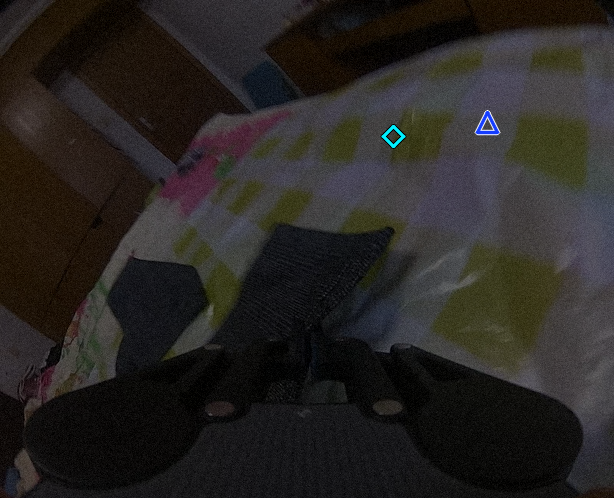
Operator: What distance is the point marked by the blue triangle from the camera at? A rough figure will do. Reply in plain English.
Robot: Seen from the camera, the point marked by the blue triangle lies at a depth of 163mm.
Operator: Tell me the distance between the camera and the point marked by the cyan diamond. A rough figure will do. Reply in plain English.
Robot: From the lens, the point marked by the cyan diamond is about 240mm away.
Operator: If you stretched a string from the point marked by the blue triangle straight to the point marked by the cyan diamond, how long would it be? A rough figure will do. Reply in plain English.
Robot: The estimated distance from the point marked by the cyan diamond to the point marked by the blue triangle is 94mm.
